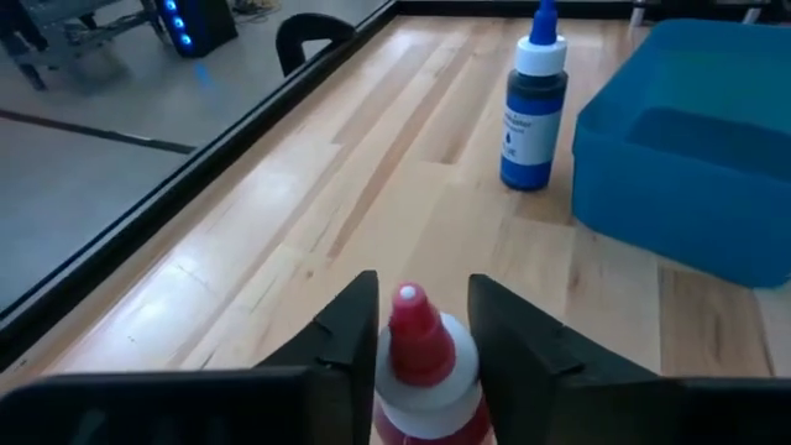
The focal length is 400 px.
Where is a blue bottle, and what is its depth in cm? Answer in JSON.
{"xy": [535, 110], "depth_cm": 23.4}
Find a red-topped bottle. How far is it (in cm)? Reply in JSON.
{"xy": [420, 359], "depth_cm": 8.0}
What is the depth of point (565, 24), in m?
0.487
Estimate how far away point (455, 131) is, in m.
0.340
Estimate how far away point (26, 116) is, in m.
2.520
